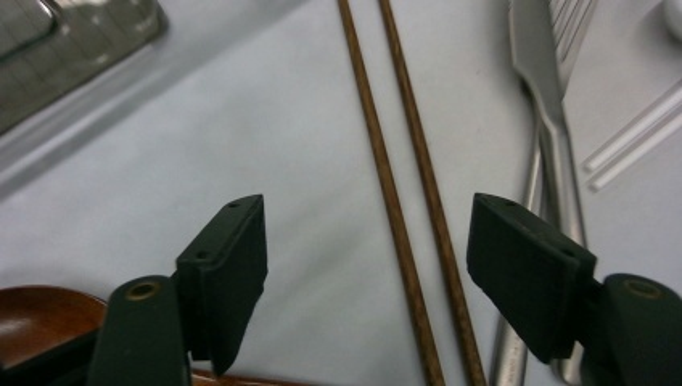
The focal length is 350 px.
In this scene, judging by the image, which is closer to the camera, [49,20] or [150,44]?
[49,20]

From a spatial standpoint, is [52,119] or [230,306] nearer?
[230,306]

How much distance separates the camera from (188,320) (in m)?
0.068

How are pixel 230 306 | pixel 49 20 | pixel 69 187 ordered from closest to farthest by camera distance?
1. pixel 230 306
2. pixel 49 20
3. pixel 69 187

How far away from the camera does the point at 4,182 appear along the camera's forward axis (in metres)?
0.149

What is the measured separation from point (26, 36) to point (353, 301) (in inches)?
6.18

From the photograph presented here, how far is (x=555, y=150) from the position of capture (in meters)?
0.152

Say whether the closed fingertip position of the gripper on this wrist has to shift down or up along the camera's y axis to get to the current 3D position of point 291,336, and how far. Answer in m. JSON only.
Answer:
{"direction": "down", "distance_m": 0.052}

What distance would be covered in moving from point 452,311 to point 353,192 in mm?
67

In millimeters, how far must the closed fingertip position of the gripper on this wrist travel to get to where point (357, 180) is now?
46

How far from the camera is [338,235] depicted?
0.152 meters

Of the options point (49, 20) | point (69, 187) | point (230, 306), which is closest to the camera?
point (230, 306)

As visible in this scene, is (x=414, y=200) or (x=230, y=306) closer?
(x=230, y=306)

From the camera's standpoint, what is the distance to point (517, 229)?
3.13 inches

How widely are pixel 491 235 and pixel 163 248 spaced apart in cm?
12.9

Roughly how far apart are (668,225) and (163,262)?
22.6 centimetres

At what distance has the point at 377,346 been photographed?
0.144 meters

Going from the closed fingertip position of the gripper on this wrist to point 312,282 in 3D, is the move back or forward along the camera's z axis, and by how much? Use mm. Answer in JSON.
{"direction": "forward", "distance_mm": 34}

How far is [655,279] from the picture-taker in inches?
6.07

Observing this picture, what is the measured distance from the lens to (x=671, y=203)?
16.1 centimetres

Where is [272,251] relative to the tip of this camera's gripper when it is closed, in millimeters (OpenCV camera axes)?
(-39, 18, 36)

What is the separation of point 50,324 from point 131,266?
0.034 metres

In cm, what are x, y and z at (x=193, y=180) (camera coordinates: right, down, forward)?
(-6.5, -0.6, 15.4)

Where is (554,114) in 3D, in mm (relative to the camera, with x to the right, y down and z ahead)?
(94, -35, 153)

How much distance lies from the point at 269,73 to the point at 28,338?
0.145m

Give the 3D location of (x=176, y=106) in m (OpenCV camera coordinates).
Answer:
(-0.076, -0.040, 0.159)

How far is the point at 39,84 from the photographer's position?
142 millimetres
